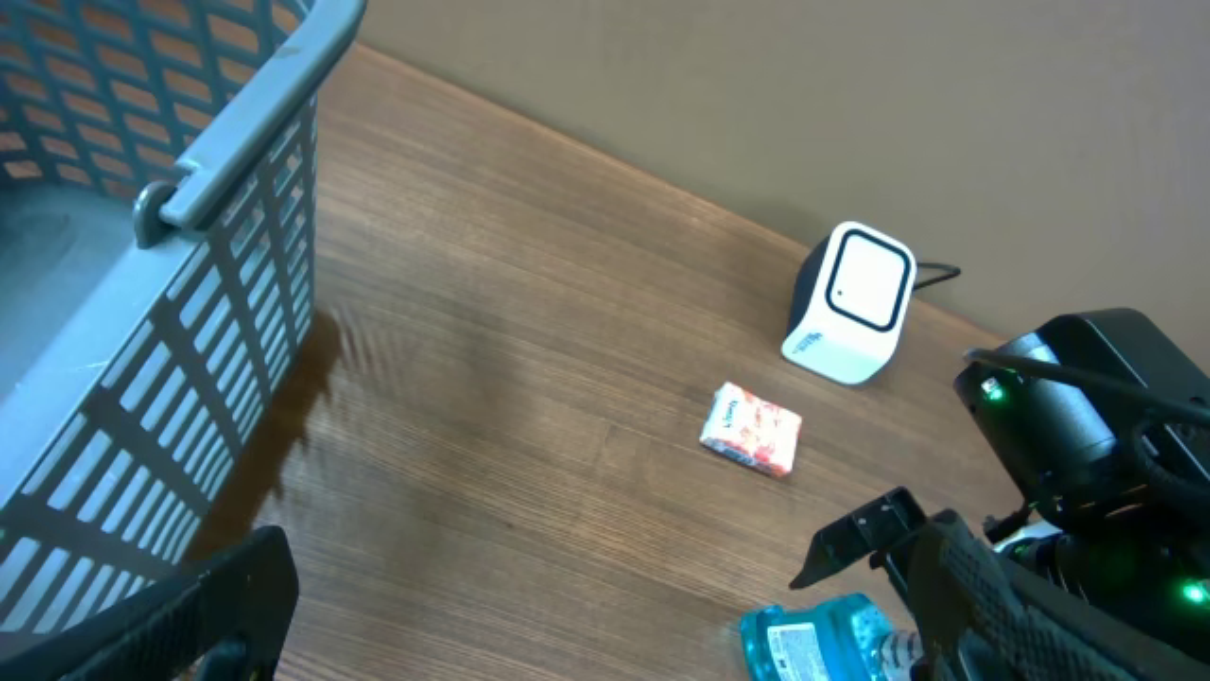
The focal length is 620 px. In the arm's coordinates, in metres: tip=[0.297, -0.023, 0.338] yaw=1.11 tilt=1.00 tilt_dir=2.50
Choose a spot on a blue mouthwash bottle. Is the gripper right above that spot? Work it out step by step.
Blue mouthwash bottle: pixel (834, 642)
Spot straight below the gripper: (448, 655)
Offset right in the image: about 0.204 m
Offset up in the image: about 0.006 m
Image right, in the arm's axes = (cos(yaw), sin(yaw)) = (cos(1.11), sin(1.11)) = (0.445, 0.896)
Image up, in the arm's axes = (-sin(yaw), cos(yaw)) = (-0.896, 0.445)
Move = offset right * image right + offset up * image up = 0.204 * (0.445, 0.896) + 0.006 * (-0.896, 0.445) = (0.085, 0.185) m
New position = tip + move = (0.297, -0.023) + (0.085, 0.185) = (0.382, 0.162) m
Length of the move = sqrt(0.085^2 + 0.185^2) = 0.204 m
Lined up (within 0.02 m)? 0.204 >= 0.02, so no
